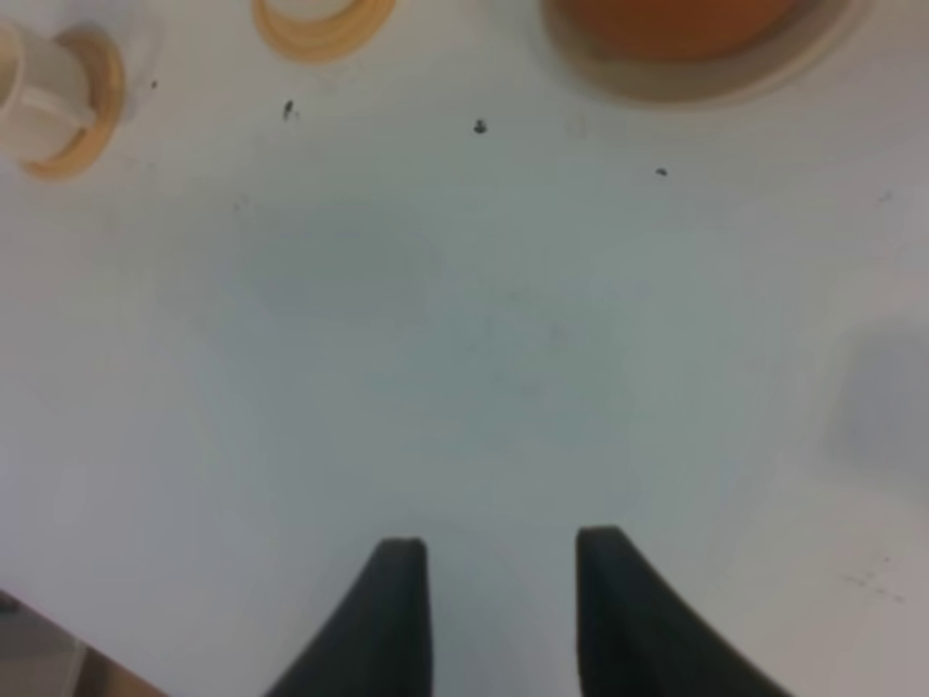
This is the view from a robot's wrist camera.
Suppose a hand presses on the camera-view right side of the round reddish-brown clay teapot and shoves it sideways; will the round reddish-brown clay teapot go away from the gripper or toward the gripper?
toward the gripper

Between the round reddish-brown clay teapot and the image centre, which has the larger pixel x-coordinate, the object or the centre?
the object

